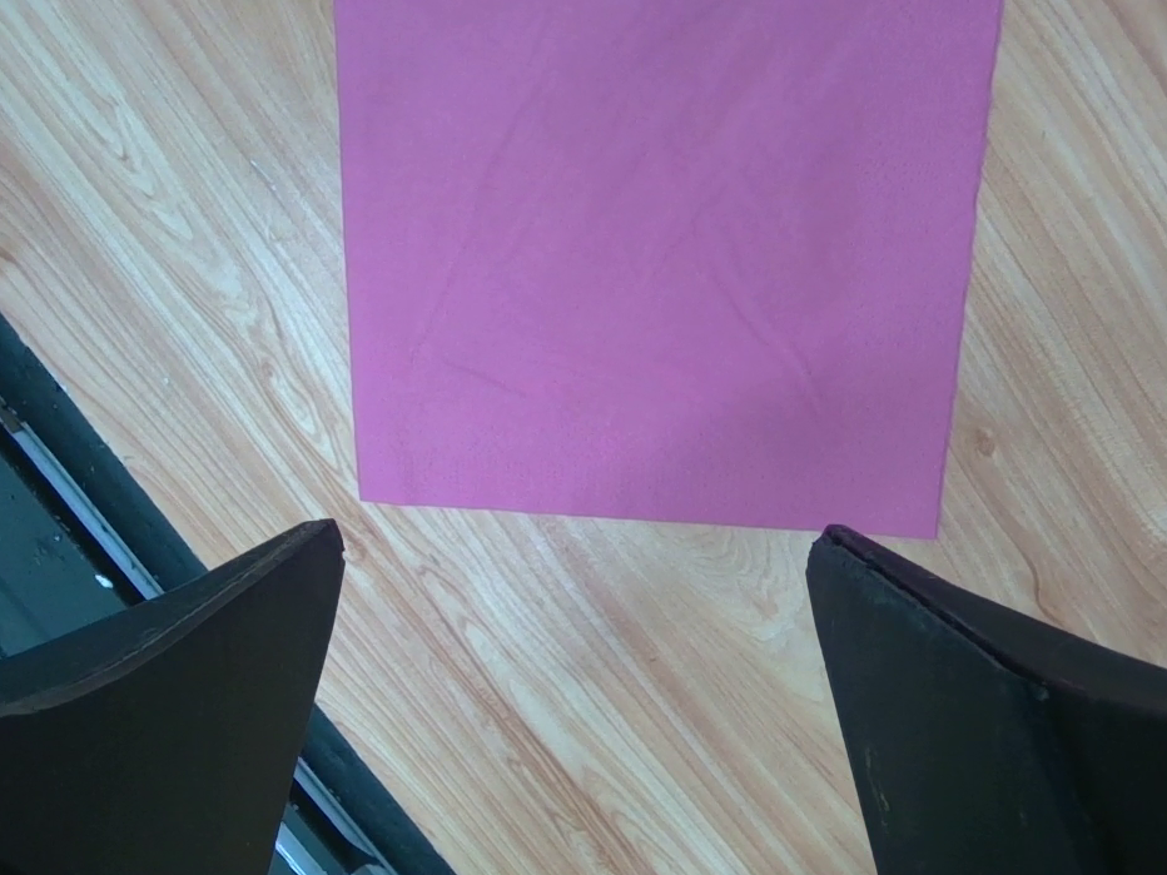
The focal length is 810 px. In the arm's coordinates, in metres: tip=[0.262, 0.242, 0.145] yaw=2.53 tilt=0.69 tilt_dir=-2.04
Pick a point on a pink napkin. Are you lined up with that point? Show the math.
Pink napkin: at (666, 244)
Spot straight below the gripper: (620, 422)
Gap right in the picture ≈ 0.015 m
Gap up in the picture ≈ 0.059 m
Picture right, in the arm's axes = (cos(yaw), sin(yaw)) = (cos(2.53), sin(2.53)) = (-0.819, 0.574)
Picture up, in the arm's axes = (-sin(yaw), cos(yaw)) = (-0.574, -0.819)
Move = gap right · picture right + gap up · picture up = 0.015 · (-0.819, 0.574) + 0.059 · (-0.574, -0.819) = (-0.046, -0.040) m
Target = tip + move = (0.262, 0.242) + (-0.046, -0.040) = (0.216, 0.202) m
Length of the move = √((-0.046)² + (-0.040)²) = 0.061 m
Lined up (within 0.02 m)? 0.061 ≥ 0.02, so no
